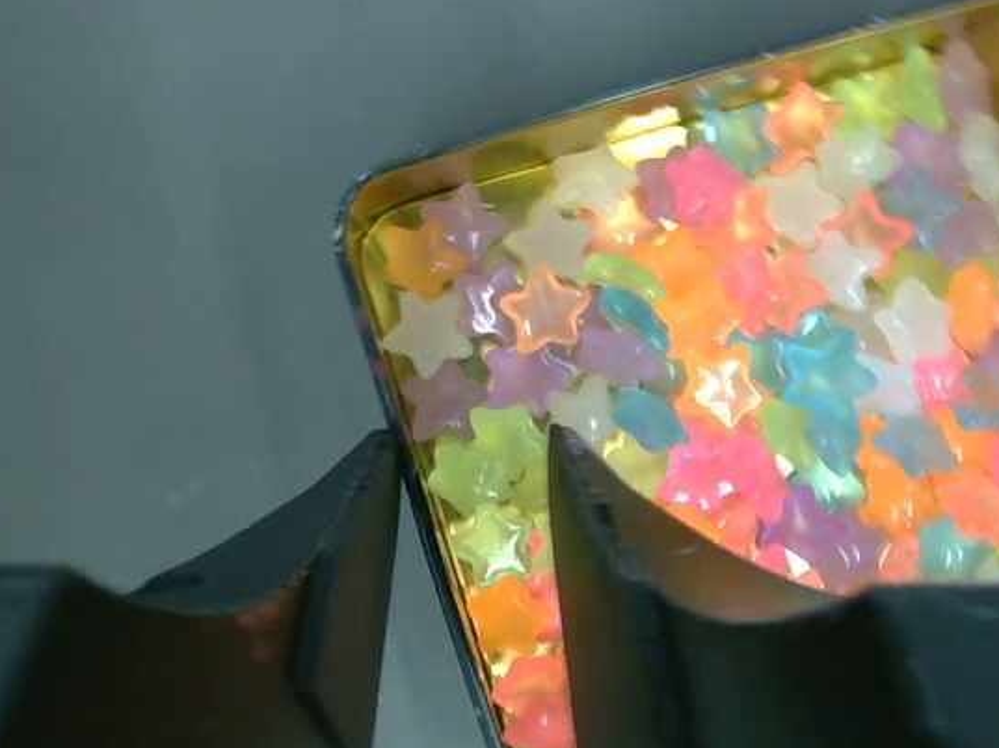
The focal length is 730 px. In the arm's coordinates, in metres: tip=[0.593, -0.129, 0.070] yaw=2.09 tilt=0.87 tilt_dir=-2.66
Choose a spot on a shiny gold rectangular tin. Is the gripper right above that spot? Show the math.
Shiny gold rectangular tin: pixel (646, 121)
Going straight down, the gripper lands at: (466, 427)
Error right in the picture ≈ 0.042 m
Error up in the picture ≈ 0.074 m
Picture right, in the arm's axes = (cos(yaw), sin(yaw)) = (cos(2.09), sin(2.09)) = (-0.496, 0.868)
Picture up, in the arm's axes = (-sin(yaw), cos(yaw)) = (-0.868, -0.496)
Move = error right * picture right + error up * picture up = 0.042 * (-0.496, 0.868) + 0.074 * (-0.868, -0.496) = (-0.085, 0.000) m
Goal = tip + move = (0.593, -0.129) + (-0.085, 0.000) = (0.508, -0.129) m
Length of the move = sqrt((-0.085)^2 + 0.000^2) = 0.085 m
Lined up (within 0.02 m)? 0.085 >= 0.02, so no
